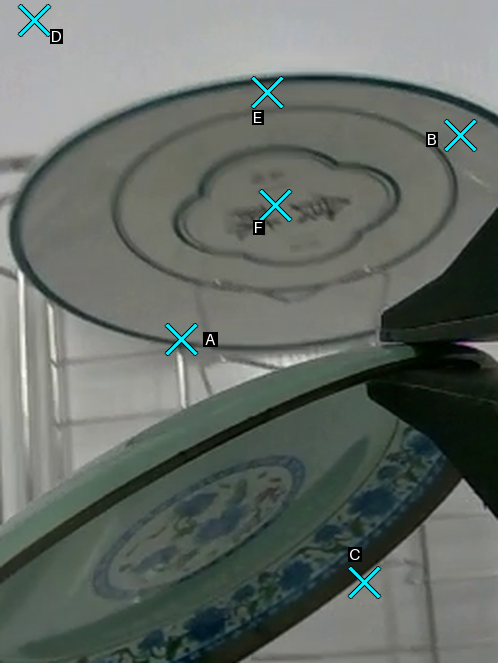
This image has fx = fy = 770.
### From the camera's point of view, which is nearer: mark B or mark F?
mark B

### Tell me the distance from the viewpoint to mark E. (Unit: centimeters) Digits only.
22.3

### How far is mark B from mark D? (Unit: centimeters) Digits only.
29.0

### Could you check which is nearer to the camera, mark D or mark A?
mark A

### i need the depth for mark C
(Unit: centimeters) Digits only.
38.1

